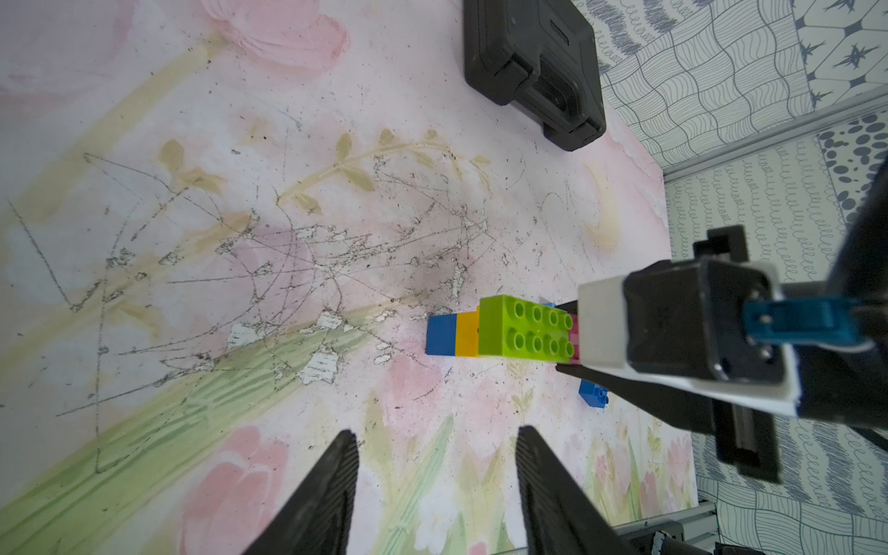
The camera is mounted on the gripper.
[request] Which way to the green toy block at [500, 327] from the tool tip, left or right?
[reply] Right.
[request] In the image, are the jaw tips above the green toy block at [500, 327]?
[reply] No.
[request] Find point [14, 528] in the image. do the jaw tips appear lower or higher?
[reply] Higher.
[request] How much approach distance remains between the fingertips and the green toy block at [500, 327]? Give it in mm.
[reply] 78 millimetres.
